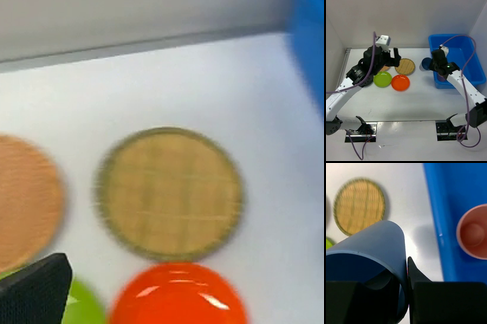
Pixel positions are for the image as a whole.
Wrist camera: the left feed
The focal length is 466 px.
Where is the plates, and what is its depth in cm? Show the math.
Pixel: (172, 191)
Endpoints: (94, 194), (243, 194)
Size in pixels = 243 - 94 = 149 px
Real size ≈ 17.7 cm
Distance from the camera = focal length · real size / size in pixels = 466 · 17.7 / 149 = 55.4 cm
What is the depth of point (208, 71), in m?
0.66
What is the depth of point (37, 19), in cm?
59.0
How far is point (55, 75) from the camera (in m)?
0.62
